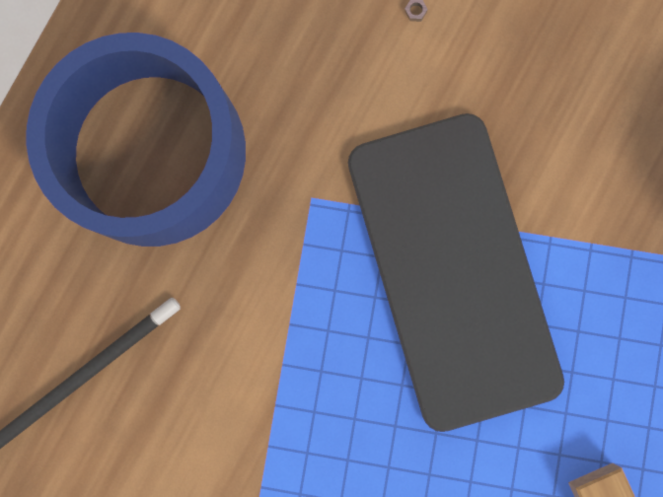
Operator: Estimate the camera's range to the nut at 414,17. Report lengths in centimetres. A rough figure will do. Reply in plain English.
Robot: 52 cm.
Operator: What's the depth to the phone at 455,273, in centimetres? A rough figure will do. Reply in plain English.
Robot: The camera is 51 cm from the phone at 455,273.
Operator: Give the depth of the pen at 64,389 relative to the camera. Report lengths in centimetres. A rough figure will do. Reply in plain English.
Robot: 51 cm.
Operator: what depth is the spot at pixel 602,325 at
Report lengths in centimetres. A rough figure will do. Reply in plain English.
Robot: The spot at pixel 602,325 sits about 51 cm away.
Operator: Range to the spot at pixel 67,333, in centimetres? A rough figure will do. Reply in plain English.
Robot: It's roughly 52 cm from the lens.
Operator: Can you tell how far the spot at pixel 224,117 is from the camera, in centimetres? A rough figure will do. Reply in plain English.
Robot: Roughly 48 cm from the viewpoint.
